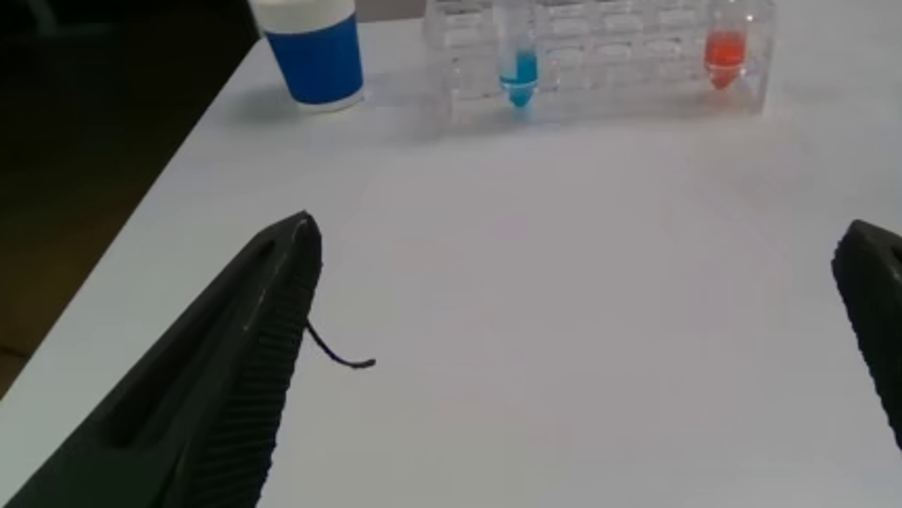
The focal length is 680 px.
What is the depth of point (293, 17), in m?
0.484
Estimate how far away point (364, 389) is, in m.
0.321
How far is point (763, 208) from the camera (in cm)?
40.0
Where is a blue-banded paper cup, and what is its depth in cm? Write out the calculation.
Pixel: (301, 1)
Edges: (270, 44), (355, 36)
Apparent size = √((355 - 270)² + (44 - 36)²) = 85 px
Physical size ≈ 6.3 cm
Distance = focal length · physical size / apparent size = 680 · 6.3 / 85 = 50.4 cm
